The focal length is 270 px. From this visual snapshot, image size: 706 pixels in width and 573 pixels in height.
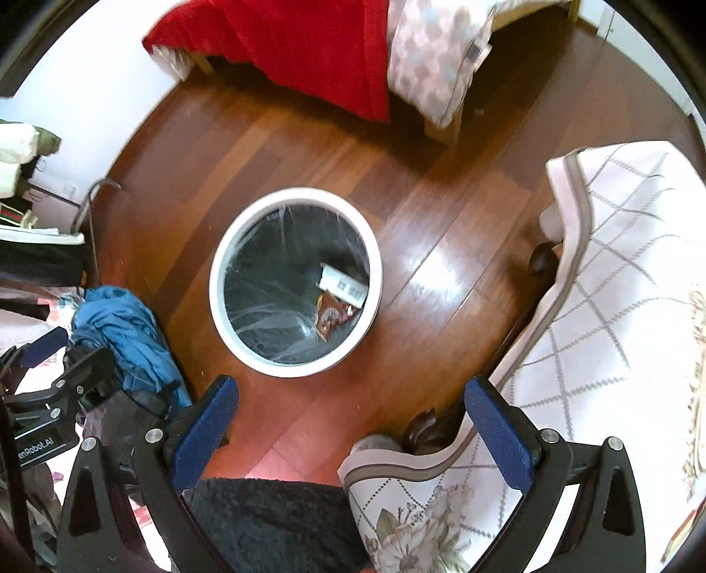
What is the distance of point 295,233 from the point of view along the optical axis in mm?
427

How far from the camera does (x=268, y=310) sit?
457 millimetres

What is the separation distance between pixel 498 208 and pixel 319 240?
1.357 ft

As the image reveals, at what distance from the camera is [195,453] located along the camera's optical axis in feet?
0.22

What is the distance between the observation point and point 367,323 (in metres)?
0.30

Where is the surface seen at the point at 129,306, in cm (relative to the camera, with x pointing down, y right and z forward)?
(1.9, -63.0, 59.0)

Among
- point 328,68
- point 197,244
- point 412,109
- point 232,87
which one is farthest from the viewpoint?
point 232,87

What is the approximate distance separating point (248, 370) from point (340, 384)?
0.23 m

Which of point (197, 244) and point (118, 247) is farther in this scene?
point (118, 247)

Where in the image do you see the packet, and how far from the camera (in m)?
(343,287), 0.529 m

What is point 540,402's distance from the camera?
166 mm

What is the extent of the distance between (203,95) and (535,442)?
4.841ft

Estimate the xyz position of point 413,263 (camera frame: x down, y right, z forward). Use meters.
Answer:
(-0.076, 0.133, 0.563)

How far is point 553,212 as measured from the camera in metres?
0.43

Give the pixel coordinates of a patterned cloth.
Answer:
(617, 287)

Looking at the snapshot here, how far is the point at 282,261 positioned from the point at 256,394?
1.114 ft

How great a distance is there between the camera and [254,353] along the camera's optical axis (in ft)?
1.12

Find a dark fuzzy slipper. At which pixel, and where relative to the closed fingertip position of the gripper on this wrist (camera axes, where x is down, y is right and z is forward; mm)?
[264,520], offset (168, -81, 51)

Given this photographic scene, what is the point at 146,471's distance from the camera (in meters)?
0.05

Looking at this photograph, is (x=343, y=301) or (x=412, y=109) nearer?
(x=343, y=301)
